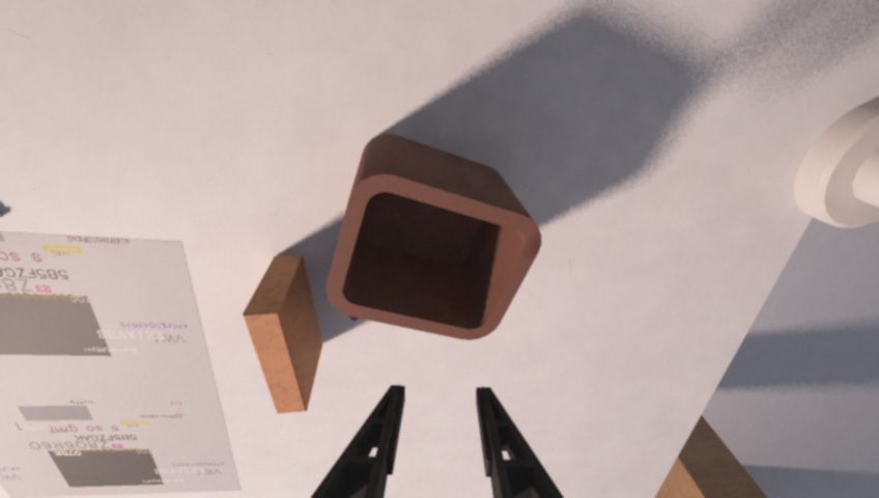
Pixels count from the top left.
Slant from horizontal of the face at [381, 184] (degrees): 0
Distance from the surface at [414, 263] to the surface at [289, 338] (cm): 9.0
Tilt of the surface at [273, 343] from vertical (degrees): 90
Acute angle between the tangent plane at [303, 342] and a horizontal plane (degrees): 90
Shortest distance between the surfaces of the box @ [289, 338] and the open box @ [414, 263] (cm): 3.6
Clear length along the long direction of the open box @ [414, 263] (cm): 8.1
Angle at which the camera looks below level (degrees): 60
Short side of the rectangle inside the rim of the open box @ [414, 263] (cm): 6.6
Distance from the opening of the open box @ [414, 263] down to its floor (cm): 7.0
